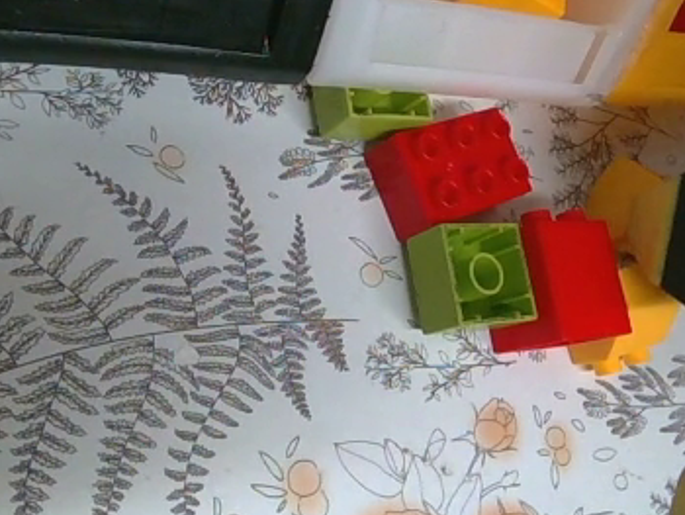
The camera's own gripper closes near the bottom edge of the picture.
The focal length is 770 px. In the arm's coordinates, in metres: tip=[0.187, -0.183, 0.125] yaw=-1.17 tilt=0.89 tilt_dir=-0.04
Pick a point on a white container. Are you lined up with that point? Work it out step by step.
White container: at (486, 47)
Where the gripper would land if lowered straight down: (80, 496)
Gap right in the picture ≈ 0.109 m
Gap up in the picture ≈ 0.131 m
Picture right, in the arm's axes = (cos(yaw), sin(yaw)) = (cos(-1.17), sin(-1.17)) = (0.390, -0.921)
Picture up, in the arm's axes = (-sin(yaw), cos(yaw)) = (0.921, 0.390)
Move = gap right * picture right + gap up * picture up = 0.109 * (0.390, -0.921) + 0.131 * (0.921, 0.390) = (0.163, -0.049) m
New position = tip + move = (0.187, -0.183) + (0.163, -0.049) = (0.350, -0.232) m
Length of the move = sqrt(0.163^2 + (-0.049)^2) = 0.170 m
Lined up (within 0.02 m)? 0.170 >= 0.02, so no
